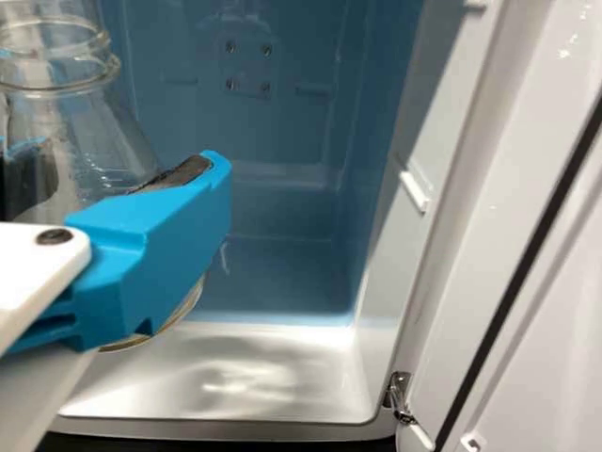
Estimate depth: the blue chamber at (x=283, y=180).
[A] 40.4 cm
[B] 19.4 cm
A
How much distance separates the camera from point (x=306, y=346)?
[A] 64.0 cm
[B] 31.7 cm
B
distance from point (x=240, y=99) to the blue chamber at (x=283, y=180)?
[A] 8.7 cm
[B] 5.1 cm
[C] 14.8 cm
A
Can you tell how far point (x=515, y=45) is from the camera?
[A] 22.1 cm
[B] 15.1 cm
B
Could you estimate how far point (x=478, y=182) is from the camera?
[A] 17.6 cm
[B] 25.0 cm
A
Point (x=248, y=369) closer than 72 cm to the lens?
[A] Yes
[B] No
A
